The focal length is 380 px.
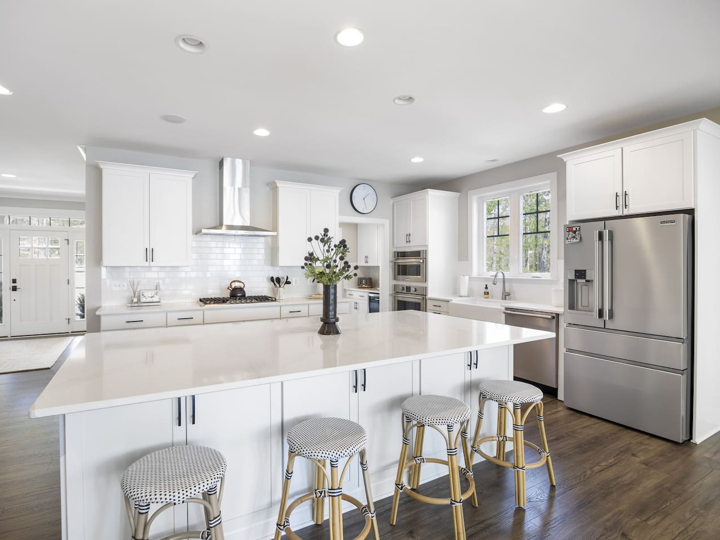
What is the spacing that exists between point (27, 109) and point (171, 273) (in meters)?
2.03

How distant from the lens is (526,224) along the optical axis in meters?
4.86

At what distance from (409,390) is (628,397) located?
6.99 feet

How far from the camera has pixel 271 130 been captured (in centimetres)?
358

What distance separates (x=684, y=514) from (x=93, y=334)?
359 centimetres

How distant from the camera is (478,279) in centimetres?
536

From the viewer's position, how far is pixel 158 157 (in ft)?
14.2

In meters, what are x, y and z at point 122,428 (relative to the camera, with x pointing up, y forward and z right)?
(-0.65, 1.54, -0.98)

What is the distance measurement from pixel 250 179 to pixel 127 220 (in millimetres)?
1505

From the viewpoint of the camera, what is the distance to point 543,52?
7.55ft

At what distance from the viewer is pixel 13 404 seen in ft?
11.9

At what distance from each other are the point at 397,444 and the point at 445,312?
2975mm

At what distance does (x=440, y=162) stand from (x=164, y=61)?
3.33 meters

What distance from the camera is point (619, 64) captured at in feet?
8.08

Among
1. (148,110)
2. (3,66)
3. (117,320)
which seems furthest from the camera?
(117,320)

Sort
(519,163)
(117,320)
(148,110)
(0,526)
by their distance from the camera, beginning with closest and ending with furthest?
(0,526) < (148,110) < (117,320) < (519,163)

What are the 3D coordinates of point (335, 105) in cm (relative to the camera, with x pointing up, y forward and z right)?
(130, 303, -20)

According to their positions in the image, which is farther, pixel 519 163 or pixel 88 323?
pixel 519 163

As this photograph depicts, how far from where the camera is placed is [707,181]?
118 inches

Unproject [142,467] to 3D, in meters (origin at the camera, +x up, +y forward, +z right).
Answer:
(-0.72, 1.38, -0.80)

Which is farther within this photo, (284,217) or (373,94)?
(284,217)

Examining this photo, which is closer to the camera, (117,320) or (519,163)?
(117,320)

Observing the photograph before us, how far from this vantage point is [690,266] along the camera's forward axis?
2975 millimetres
